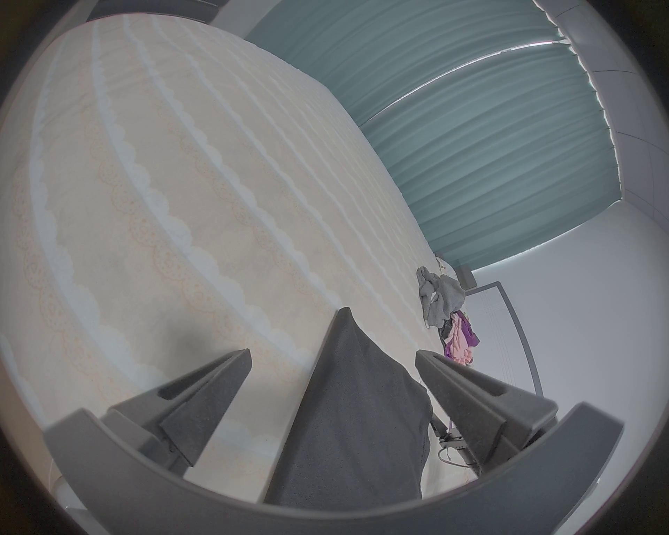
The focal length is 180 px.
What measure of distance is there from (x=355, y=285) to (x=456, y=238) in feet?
5.48

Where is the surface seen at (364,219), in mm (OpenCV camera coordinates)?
(63, -100, 363)

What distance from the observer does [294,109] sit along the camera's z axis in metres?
0.31

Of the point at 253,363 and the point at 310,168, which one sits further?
the point at 310,168

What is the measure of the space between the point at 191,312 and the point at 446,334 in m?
0.75

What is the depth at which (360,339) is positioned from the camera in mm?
198

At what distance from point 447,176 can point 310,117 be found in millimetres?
1322

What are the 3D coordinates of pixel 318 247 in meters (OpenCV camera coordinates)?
(-0.019, -0.025, 0.215)

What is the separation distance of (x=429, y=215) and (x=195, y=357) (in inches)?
67.75

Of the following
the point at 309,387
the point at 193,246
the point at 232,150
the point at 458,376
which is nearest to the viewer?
the point at 458,376

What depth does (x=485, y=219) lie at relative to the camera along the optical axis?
125.6 centimetres

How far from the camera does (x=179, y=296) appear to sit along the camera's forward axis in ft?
0.29

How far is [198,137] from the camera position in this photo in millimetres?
127

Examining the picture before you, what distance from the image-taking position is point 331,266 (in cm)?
22.1

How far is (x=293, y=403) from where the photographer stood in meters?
0.12

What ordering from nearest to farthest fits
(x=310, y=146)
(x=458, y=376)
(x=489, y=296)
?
(x=458, y=376), (x=310, y=146), (x=489, y=296)

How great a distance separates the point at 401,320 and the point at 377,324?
0.10 meters

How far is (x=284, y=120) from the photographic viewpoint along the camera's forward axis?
263mm

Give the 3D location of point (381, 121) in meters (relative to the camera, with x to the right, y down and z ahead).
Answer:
(0.365, -1.149, 1.142)

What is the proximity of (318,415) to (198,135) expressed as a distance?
278 millimetres

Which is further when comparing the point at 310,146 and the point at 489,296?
the point at 489,296

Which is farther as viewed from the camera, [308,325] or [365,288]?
[365,288]

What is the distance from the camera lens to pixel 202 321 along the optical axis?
9.6 centimetres
